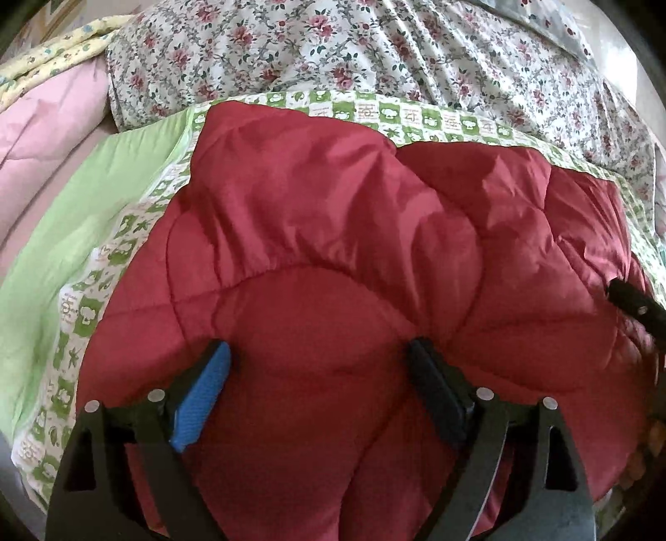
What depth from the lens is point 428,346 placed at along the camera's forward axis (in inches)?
3.76

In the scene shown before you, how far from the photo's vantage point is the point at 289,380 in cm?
10.1

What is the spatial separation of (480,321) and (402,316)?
4.0cm

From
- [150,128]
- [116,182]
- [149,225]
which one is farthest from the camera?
[150,128]

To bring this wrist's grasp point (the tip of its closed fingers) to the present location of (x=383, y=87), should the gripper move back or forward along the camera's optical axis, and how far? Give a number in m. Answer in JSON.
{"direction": "forward", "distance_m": 0.248}

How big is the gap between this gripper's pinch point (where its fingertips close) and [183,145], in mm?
484

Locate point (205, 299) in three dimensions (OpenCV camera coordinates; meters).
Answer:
(-0.058, 0.014, 0.120)

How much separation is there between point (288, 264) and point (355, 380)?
0.07 m

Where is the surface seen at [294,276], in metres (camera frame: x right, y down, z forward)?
(-0.013, 0.002, 0.127)

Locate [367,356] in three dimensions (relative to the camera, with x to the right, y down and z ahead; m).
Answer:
(0.020, 0.036, 0.105)

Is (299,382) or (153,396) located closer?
(153,396)

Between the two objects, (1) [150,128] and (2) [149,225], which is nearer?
(2) [149,225]

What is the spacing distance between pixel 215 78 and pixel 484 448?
0.60 m

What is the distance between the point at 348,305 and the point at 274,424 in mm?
62

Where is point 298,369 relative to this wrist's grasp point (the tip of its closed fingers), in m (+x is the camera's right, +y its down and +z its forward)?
(-0.009, 0.006, -0.028)

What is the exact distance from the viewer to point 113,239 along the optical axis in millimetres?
260

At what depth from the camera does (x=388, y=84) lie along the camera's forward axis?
370 millimetres

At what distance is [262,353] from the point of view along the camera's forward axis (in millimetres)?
106

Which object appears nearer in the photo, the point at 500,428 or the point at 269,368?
the point at 500,428

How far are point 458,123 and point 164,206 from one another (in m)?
0.52

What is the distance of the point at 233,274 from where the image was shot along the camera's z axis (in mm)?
127

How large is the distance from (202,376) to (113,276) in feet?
0.79

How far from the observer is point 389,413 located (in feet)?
0.30

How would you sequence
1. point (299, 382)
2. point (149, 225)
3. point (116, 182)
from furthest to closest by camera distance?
point (116, 182)
point (149, 225)
point (299, 382)

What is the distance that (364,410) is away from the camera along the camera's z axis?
0.296 feet

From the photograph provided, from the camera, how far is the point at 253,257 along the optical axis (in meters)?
0.13

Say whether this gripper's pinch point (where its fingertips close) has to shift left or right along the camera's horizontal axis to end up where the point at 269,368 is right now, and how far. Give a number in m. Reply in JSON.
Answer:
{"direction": "left", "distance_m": 0.022}
